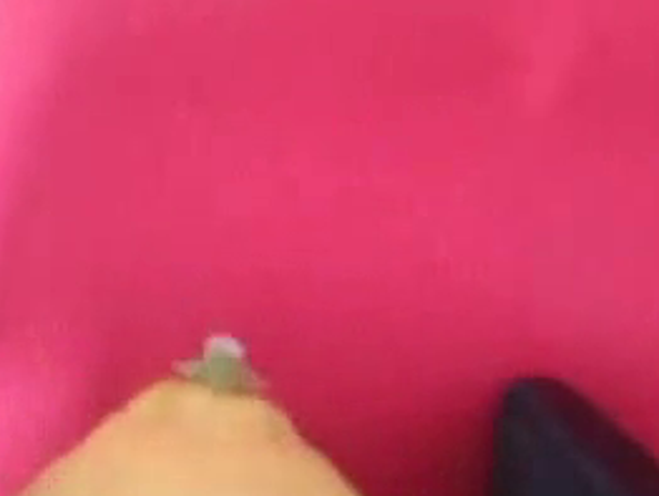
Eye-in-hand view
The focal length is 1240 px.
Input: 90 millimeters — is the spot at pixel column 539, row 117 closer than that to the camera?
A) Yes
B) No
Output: B
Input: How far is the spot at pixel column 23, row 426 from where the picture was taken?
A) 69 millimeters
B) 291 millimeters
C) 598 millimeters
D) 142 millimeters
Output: D
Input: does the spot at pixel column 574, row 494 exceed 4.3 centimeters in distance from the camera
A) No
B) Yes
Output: B
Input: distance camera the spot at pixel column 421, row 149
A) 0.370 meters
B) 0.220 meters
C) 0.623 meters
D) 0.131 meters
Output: D
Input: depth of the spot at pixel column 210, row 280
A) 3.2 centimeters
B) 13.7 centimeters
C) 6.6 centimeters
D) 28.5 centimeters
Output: B
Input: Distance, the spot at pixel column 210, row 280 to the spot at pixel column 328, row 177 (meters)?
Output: 0.017 meters
